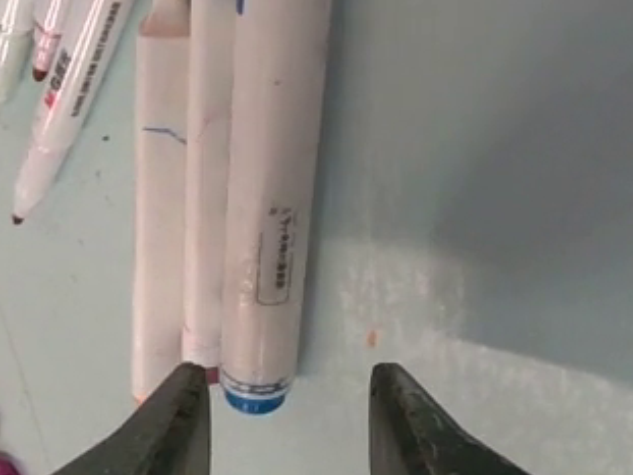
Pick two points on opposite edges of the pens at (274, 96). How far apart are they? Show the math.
Real size: about 1.5 cm
Edge pixels: (232, 93), (323, 101)
Size in the image = sqrt((323 - 232)^2 + (101 - 93)^2) = 91 px
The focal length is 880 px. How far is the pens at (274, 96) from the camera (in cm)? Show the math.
Distance = focal length * real size / size in the image = 880 * 1.5 / 91 = 14.5 cm
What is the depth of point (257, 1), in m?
0.133
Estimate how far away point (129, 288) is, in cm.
20.6
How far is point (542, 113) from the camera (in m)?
0.127
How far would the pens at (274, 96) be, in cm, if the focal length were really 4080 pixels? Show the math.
Distance = focal length * real size / size in the image = 4080 * 1.5 / 91 = 67.3 cm
